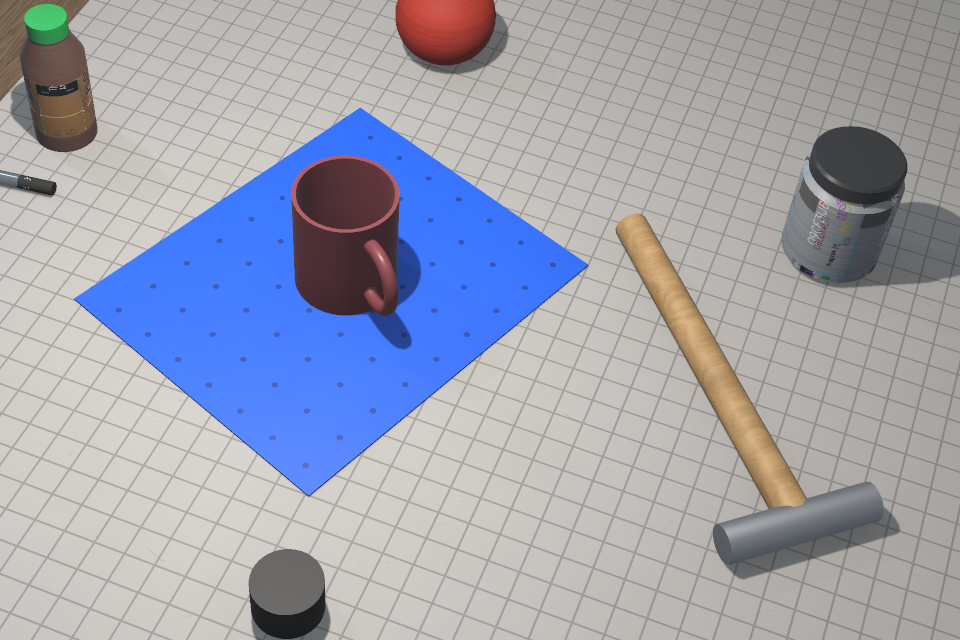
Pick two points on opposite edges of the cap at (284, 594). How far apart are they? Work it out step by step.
Actual size ≈ 4.5 cm
Edge pixels: (249, 594), (324, 594)
Apparent size = 324 - 249 = 75 px
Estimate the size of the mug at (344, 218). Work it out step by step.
Actual size ≈ 11.2 cm
Edge pixels: (344, 314), (345, 156)
Apparent size = √((345 - 344)² + (314 - 156)²) = 158 px
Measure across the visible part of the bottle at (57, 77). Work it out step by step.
Actual size ≈ 4.6 cm
Edge pixels: (25, 83), (88, 72)
Apparent size = √((88 - 25)² + (83 - 72)²) = 64 px
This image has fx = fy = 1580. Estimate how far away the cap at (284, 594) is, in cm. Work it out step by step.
Distance from the camera = focal length · actual size / apparent size = 1580 · 4.5 / 75 = 94.8 cm
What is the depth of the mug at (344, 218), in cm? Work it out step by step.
Distance from the camera = focal length · actual size / apparent size = 1580 · 11.2 / 158 = 112.0 cm
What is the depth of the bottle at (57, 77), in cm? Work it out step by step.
Distance from the camera = focal length · actual size / apparent size = 1580 · 4.6 / 64 = 113.6 cm
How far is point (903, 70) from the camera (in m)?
1.344
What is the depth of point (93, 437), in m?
1.049
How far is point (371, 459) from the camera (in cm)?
105.1
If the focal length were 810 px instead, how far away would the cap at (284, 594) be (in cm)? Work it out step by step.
Distance from the camera = focal length · actual size / apparent size = 810 · 4.5 / 75 = 48.6 cm
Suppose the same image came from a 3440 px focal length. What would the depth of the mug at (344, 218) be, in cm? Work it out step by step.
Distance from the camera = focal length · actual size / apparent size = 3440 · 11.2 / 158 = 243.8 cm
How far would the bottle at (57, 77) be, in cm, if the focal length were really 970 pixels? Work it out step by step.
Distance from the camera = focal length · actual size / apparent size = 970 · 4.6 / 64 = 69.7 cm
